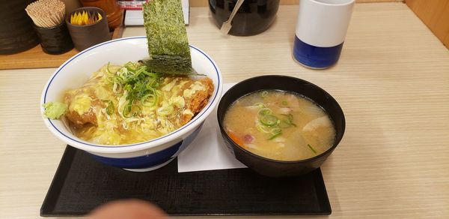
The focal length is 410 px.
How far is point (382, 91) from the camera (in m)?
0.573
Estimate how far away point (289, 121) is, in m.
0.479
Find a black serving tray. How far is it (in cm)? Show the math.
Position in the image: (179, 190)
Opposite edges: (52, 184), (328, 199)
Apparent size = sqrt((328 - 52)^2 + (199 - 184)^2) = 276 px
Actual size ≈ 29.2 cm
Distance = focal length * actual size / apparent size = 410 * 29.2 / 276 = 43.4 cm
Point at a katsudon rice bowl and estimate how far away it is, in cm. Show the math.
Position in the image: (142, 140)
Opposite edges: (40, 101), (212, 109)
Apparent size = sqrt((212 - 40)^2 + (109 - 101)^2) = 172 px
Actual size ≈ 18.2 cm
Distance = focal length * actual size / apparent size = 410 * 18.2 / 172 = 43.4 cm
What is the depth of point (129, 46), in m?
0.503
